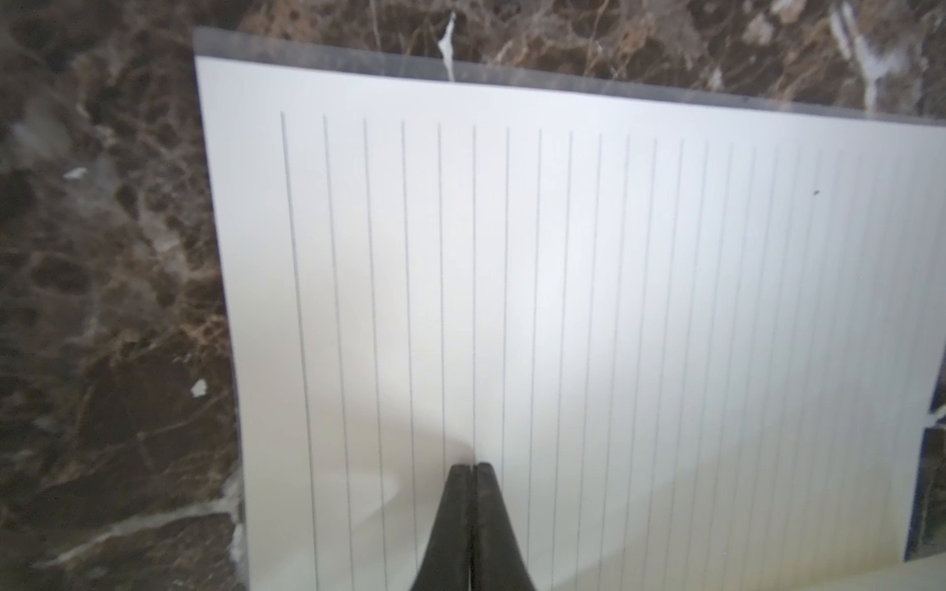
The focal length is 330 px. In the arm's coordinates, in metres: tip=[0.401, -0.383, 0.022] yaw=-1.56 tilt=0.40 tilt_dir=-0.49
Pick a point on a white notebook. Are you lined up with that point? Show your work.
White notebook: pixel (622, 298)
Going straight down, the gripper lands at: (466, 470)
Gap right in the image ≈ 0.048 m
Gap up in the image ≈ 0.048 m
Image right, in the arm's axes = (cos(yaw), sin(yaw)) = (cos(-1.56), sin(-1.56)) = (0.011, -1.000)
Image up, in the arm's axes = (-sin(yaw), cos(yaw)) = (1.000, 0.011)
Move = gap right · image right + gap up · image up = 0.048 · (0.011, -1.000) + 0.048 · (1.000, 0.011) = (0.049, -0.047) m
New position = tip + move = (0.401, -0.383) + (0.049, -0.047) = (0.450, -0.430) m
Distance to move = √(0.049² + (-0.047)²) = 0.068 m
Lined up (within 0.02 m)? 0.068 ≥ 0.02, so no
